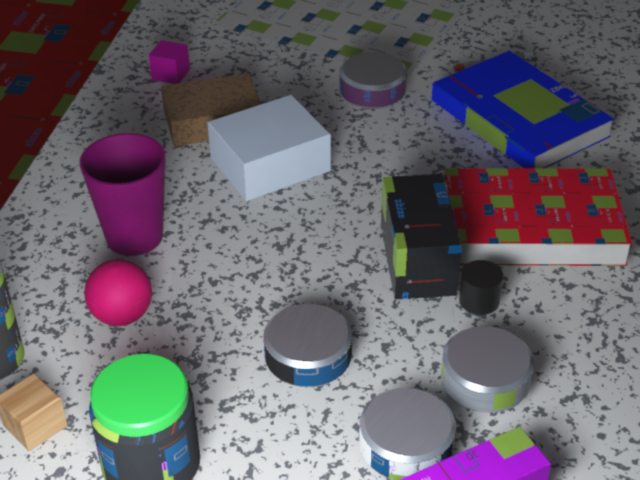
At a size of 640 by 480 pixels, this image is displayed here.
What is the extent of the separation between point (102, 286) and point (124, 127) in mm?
350

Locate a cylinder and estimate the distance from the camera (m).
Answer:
(481,287), 1.125 m

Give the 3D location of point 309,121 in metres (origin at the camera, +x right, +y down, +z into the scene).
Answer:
(-0.012, -0.137, 1.310)

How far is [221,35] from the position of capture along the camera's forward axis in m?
1.55

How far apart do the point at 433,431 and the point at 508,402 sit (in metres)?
0.09

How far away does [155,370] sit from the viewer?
3.145 feet

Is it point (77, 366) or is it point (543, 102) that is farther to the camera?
point (543, 102)

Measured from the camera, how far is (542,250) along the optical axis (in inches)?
46.89

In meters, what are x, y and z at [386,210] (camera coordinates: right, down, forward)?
(0.070, -0.031, 1.188)

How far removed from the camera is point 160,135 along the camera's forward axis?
4.534ft

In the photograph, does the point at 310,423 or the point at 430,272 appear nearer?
the point at 310,423

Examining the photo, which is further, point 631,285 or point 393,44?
point 393,44

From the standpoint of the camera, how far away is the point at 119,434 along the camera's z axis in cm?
92.4

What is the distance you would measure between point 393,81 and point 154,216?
0.38 m

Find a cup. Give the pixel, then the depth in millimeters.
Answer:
[130,202], 1158 millimeters

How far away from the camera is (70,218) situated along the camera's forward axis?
4.155 ft

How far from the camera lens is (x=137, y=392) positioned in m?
0.94

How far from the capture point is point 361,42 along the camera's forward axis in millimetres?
1537

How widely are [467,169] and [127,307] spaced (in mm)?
420
